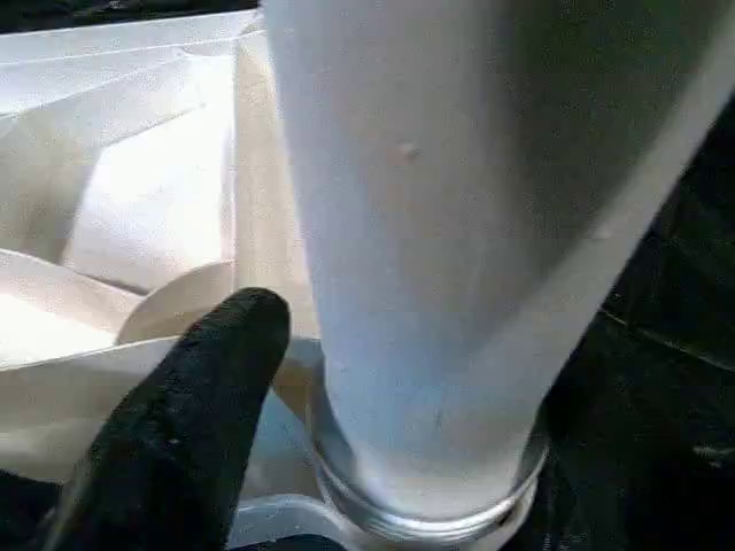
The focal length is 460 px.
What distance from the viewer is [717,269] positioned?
14.7 cm

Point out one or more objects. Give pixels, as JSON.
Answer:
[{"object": "leg", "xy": [458, 231]}]

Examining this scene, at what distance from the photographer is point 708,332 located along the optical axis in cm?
13.2

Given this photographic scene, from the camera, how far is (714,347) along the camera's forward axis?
0.128m
